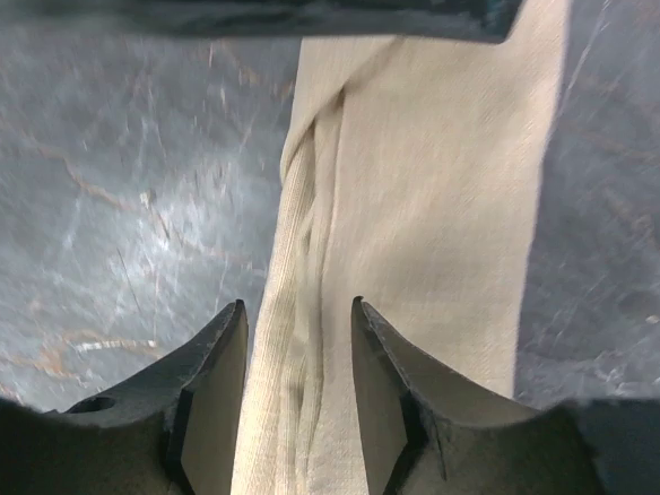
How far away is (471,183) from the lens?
159mm

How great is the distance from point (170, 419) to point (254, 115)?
0.135m

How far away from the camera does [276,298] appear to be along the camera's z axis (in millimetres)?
164

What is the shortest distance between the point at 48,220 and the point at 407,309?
14.1 centimetres

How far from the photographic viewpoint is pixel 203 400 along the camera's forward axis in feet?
0.269

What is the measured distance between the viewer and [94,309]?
0.612 feet

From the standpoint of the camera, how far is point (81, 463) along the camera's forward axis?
44 mm

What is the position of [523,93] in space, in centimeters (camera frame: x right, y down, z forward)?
(6.1, -4.9, 15.9)

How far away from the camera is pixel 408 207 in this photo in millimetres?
161

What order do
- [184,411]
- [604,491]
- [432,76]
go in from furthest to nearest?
[432,76]
[184,411]
[604,491]

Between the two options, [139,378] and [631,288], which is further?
[631,288]

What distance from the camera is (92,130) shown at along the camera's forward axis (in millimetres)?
181

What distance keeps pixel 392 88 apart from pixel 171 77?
0.082m

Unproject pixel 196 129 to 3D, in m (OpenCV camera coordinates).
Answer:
(-0.050, -0.044, 0.180)

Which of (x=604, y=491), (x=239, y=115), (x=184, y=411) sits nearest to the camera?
(x=604, y=491)

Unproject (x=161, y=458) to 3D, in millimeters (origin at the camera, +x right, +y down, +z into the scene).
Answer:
(-21, 26, 58)

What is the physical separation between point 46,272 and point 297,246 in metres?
0.104

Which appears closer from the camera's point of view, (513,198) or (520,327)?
(513,198)

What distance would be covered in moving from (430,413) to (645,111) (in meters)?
0.158

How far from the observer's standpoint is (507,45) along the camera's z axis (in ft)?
0.518

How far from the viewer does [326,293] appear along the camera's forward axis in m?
0.162

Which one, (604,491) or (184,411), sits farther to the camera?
(184,411)

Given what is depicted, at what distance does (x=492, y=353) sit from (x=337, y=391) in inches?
2.07
